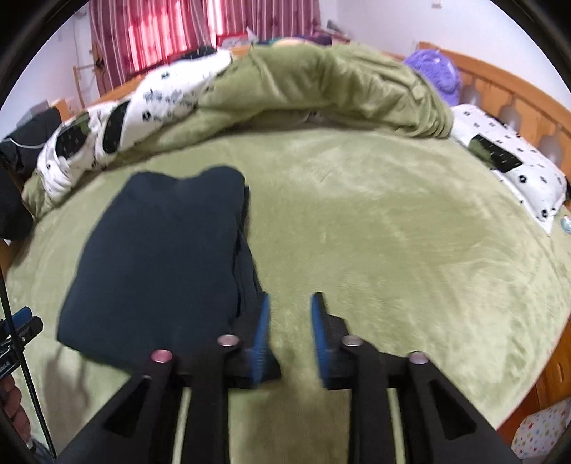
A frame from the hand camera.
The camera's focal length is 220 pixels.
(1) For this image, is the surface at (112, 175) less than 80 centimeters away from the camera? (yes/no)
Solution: Yes.
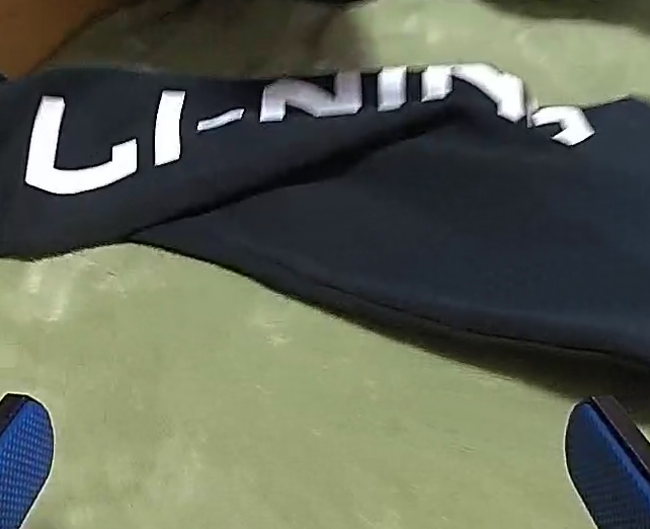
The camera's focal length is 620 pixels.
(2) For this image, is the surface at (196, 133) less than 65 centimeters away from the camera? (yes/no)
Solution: Yes.
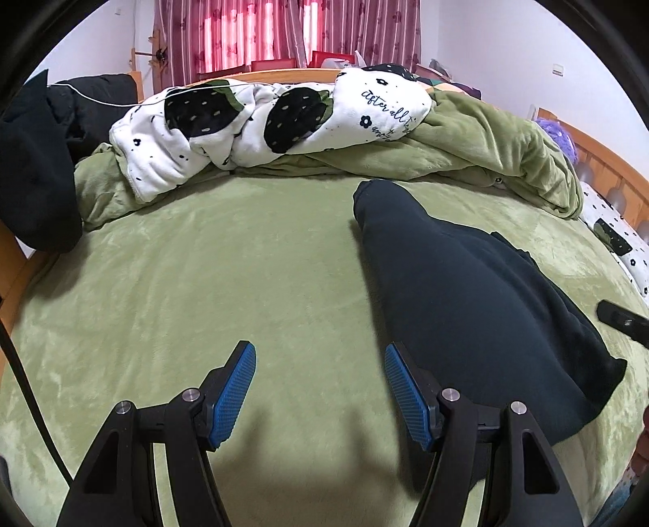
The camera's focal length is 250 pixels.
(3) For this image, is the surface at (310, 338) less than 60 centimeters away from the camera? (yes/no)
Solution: Yes.
